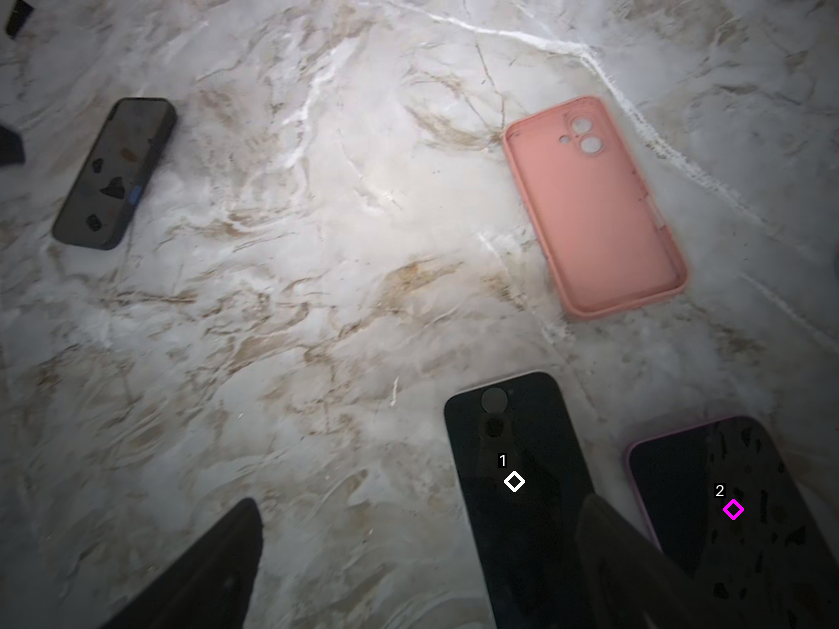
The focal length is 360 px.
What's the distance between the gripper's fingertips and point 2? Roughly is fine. 17cm, roughly.
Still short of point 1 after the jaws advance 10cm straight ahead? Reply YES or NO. NO
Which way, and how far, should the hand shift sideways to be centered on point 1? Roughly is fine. Best guess: 5cm right.
